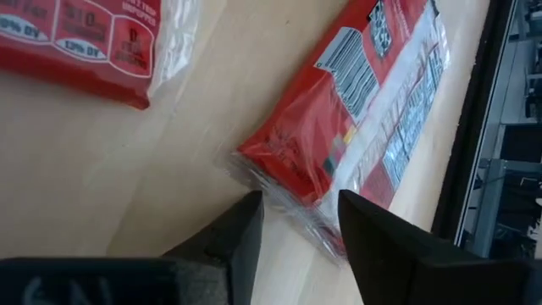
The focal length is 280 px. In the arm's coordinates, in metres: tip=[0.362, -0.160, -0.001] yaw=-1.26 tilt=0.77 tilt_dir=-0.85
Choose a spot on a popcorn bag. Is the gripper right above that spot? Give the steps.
Popcorn bag: at (332, 144)
Spot straight below the gripper: (298, 200)
Error right in the image ~ 0.017 m
Error up in the image ~ 0.022 m
Image right, in the arm's axes = (cos(yaw), sin(yaw)) = (cos(-1.26), sin(-1.26)) = (0.306, -0.952)
Image up, in the arm's axes = (-sin(yaw), cos(yaw)) = (0.952, 0.306)
Move = error right * image right + error up * image up = 0.017 * (0.306, -0.952) + 0.022 * (0.952, 0.306) = (0.026, -0.009) m
New position = tip + move = (0.362, -0.160) + (0.026, -0.009) = (0.388, -0.169) m
Length of the move = sqrt(0.026**2 + (-0.009)**2) = 0.028 m
Lined up (within 0.02 m)? 0.028 >= 0.02, so no
